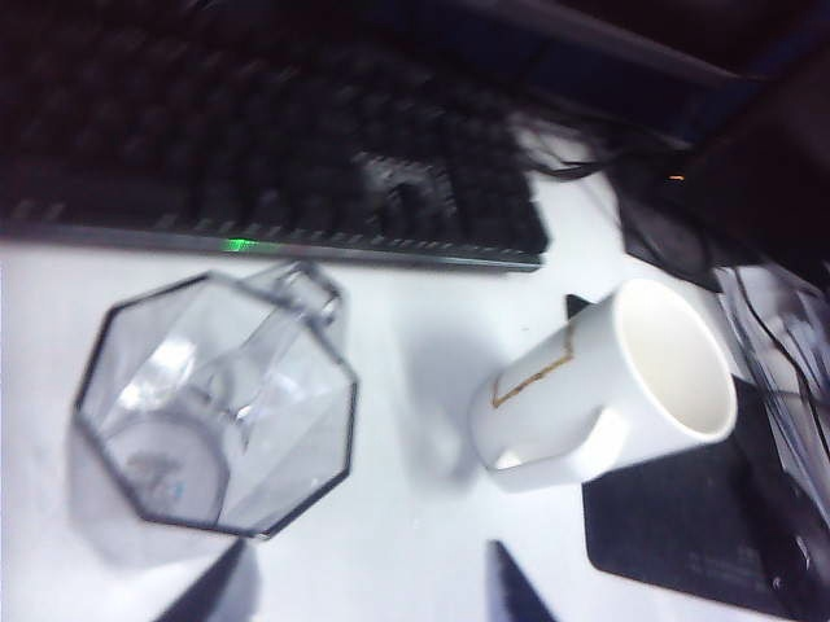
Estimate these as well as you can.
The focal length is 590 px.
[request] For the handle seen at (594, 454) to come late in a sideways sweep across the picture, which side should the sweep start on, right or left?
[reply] left
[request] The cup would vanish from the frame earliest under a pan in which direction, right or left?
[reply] left
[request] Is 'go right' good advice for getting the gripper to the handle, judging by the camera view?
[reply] yes
